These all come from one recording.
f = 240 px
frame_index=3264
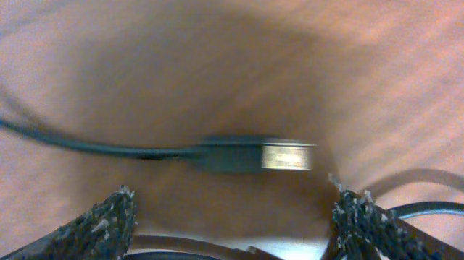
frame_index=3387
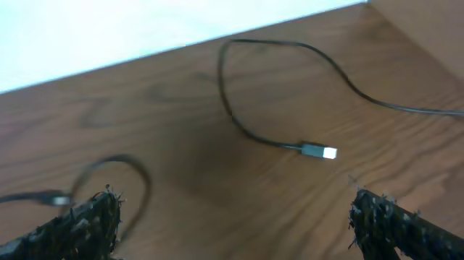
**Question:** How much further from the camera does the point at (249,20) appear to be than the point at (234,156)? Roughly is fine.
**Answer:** roughly 10 cm

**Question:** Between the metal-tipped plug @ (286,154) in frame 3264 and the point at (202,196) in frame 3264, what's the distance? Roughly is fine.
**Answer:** roughly 4 cm

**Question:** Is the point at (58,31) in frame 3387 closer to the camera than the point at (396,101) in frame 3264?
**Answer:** no

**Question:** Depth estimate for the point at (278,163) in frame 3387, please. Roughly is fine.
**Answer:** roughly 29 cm

